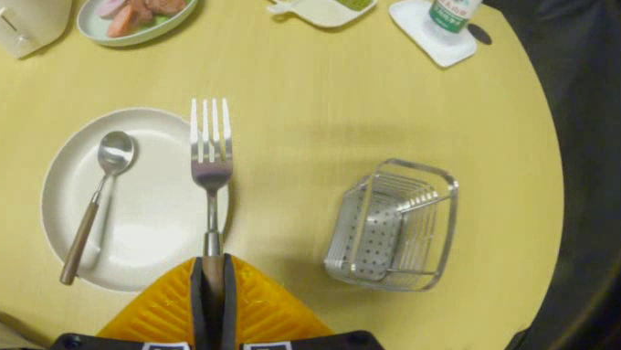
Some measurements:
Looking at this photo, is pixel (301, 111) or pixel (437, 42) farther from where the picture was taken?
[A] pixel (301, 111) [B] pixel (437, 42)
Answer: B
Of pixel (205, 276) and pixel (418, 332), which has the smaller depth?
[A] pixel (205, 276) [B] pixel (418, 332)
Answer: A
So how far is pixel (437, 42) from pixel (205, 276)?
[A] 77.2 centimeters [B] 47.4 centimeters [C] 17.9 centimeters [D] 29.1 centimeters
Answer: B
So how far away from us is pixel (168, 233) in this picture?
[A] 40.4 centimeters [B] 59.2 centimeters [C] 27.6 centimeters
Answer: C
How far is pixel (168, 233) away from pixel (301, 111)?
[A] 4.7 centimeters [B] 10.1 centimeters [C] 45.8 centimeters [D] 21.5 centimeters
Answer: D
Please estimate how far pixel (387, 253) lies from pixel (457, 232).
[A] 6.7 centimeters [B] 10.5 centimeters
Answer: B
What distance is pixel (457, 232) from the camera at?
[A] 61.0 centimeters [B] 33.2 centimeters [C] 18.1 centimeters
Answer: B
